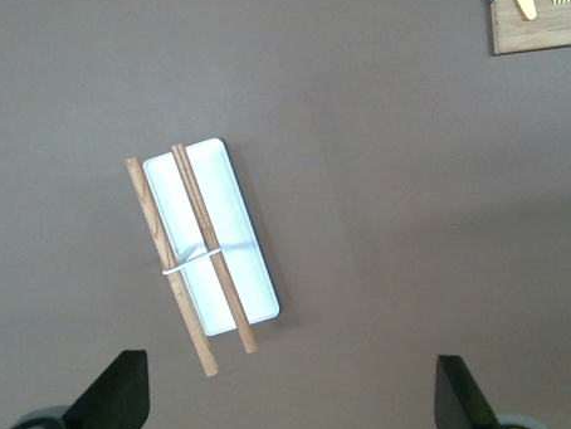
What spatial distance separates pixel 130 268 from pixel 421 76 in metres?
0.443

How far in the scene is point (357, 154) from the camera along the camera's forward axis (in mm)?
600

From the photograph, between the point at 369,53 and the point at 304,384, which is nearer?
the point at 369,53

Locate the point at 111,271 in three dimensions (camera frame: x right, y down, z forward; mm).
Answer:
(-225, 73, 654)

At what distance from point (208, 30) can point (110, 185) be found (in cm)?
23.0

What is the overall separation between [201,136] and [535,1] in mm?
430

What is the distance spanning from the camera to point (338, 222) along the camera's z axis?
61.7cm

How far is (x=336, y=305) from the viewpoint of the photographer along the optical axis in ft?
2.085

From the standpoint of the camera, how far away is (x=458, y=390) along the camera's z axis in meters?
0.126

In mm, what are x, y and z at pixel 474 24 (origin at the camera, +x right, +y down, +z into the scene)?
(228, -229, 561)

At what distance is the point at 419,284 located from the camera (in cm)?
62.1

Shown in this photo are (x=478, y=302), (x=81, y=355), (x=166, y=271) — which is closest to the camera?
(x=166, y=271)

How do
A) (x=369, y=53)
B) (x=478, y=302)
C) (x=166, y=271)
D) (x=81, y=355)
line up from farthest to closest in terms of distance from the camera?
(x=81, y=355) > (x=478, y=302) > (x=369, y=53) > (x=166, y=271)

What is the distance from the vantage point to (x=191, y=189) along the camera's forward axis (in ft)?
1.719

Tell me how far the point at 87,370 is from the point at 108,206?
0.743 ft

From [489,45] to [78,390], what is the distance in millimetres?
697

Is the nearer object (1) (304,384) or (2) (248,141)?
(2) (248,141)

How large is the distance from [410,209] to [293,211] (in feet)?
0.485

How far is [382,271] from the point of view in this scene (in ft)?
2.042

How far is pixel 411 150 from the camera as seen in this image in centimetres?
59.4

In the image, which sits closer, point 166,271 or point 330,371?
point 166,271

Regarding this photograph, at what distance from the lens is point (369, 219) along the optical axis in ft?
2.010

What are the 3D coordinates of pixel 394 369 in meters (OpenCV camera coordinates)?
(0.145, 0.205, 0.643)
